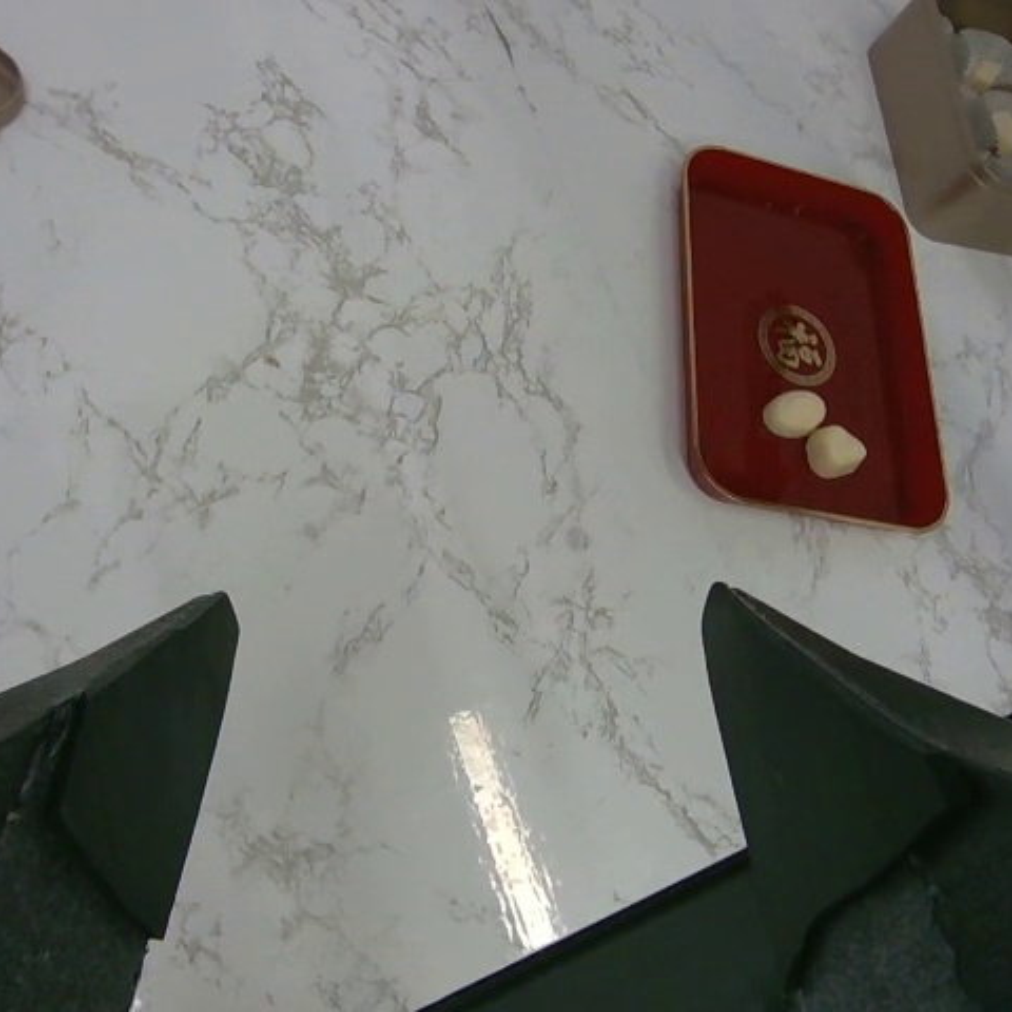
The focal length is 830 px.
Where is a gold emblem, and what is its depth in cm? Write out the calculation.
Pixel: (791, 336)
Opposite edges: (765, 314), (829, 378)
Size in the image = √((829 - 765)² + (378 - 314)²) = 91 px
Physical size ≈ 5.6 cm
Distance = focal length × physical size / size in the image = 830 × 5.6 / 91 = 51.1 cm
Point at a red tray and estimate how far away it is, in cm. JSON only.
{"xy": [791, 254], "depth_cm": 53.1}
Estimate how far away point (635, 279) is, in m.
0.49
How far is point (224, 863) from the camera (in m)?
0.33
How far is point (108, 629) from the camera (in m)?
0.35
